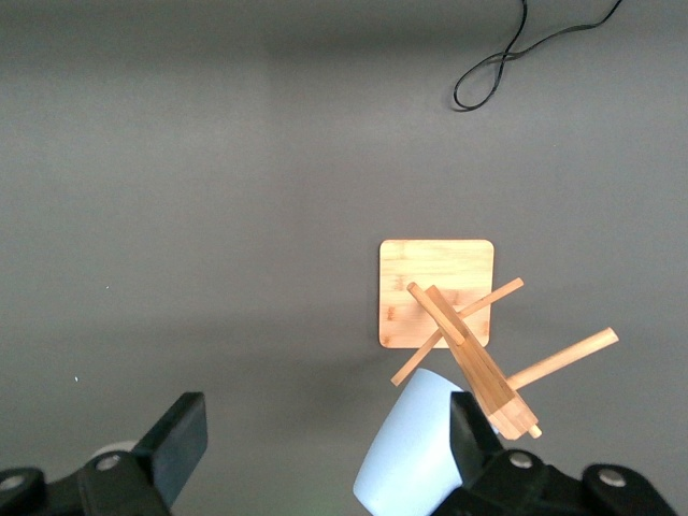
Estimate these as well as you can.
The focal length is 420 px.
Question: Pixel (142, 115) — depth?
A: 14.5 inches
B: 9.2 inches
C: 22.8 inches
Answer: C: 22.8 inches

Question: If I drew a straight line from pixel (627, 487) to pixel (386, 137), how long would it be?
A: 6.4 inches
B: 11.6 inches
C: 21.0 inches
D: 38.0 inches
Answer: C: 21.0 inches

Question: So how far away from us is pixel (627, 487) in this picture?
A: 5.5 inches
B: 3.6 inches
C: 2.3 inches
D: 1.5 inches
Answer: B: 3.6 inches

Question: Can you estimate how far pixel (147, 61) is from pixel (212, 156)?
A: 3.0 inches
B: 6.0 inches
Answer: B: 6.0 inches

Question: Work out how far pixel (386, 137) is from the camera's viewpoint.
A: 12.5 inches
B: 41.3 inches
C: 6.8 inches
D: 22.7 inches
Answer: D: 22.7 inches

Question: Need depth of pixel (146, 16) from the camera.
A: 12.3 inches
B: 21.9 inches
Answer: B: 21.9 inches

Question: How far from pixel (600, 294) is pixel (146, 16)?
A: 8.2 inches
B: 15.6 inches
C: 29.4 inches
Answer: C: 29.4 inches

